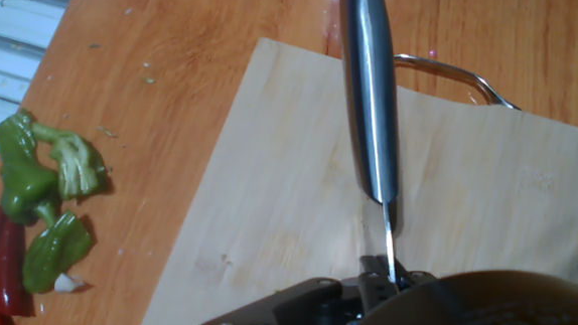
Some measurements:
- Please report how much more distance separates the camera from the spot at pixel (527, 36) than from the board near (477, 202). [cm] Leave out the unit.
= 4.3
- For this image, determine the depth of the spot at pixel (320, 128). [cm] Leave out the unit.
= 29.7
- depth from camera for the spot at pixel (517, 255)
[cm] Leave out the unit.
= 26.6
